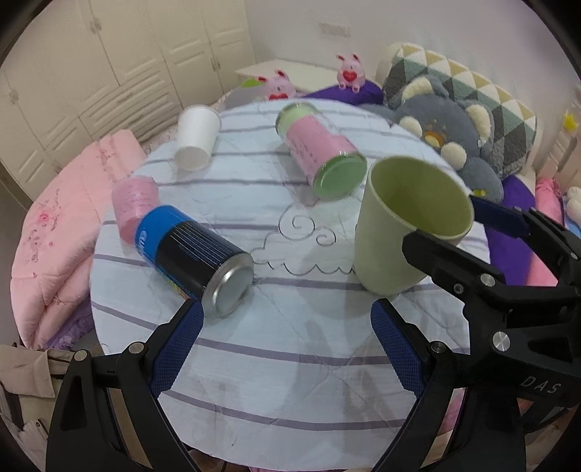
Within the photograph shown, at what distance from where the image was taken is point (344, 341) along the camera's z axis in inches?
6.61

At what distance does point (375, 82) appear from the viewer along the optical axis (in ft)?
2.438

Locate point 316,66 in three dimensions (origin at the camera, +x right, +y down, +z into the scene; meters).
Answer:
(0.214, -1.171, 1.184)

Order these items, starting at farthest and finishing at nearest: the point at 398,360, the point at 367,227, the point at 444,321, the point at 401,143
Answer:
the point at 401,143 → the point at 444,321 → the point at 367,227 → the point at 398,360

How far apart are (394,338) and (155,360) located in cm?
9.8

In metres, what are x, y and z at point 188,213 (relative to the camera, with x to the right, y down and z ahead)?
(-0.120, -0.031, 0.258)

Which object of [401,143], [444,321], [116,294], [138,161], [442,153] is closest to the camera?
[444,321]

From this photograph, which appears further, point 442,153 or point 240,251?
point 442,153

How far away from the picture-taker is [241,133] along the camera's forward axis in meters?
0.338

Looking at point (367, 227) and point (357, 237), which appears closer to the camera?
point (367, 227)

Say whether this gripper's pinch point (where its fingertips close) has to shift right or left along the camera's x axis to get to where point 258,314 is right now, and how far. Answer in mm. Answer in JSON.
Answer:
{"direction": "left", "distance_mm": 24}

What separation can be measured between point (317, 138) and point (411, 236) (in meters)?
0.163

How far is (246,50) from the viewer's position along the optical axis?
4.744 feet

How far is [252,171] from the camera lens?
28.5cm

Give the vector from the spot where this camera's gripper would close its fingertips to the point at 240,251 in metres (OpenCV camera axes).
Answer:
(-0.035, -0.025, 0.044)

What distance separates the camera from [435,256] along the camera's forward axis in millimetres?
82

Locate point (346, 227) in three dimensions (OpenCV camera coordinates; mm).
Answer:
(63, -12, 227)

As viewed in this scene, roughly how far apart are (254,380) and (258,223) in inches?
6.19

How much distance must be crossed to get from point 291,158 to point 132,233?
225 millimetres

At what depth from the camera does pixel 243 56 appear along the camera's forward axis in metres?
1.475

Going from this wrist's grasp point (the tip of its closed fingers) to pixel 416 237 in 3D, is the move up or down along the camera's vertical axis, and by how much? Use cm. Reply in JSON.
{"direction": "up", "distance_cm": 3.5}

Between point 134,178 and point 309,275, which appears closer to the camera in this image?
point 309,275

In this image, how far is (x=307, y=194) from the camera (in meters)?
0.255

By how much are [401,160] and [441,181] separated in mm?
36

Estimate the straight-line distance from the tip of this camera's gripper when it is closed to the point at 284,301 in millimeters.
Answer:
65

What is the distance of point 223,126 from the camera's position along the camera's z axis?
359mm

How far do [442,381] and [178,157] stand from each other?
33.7cm
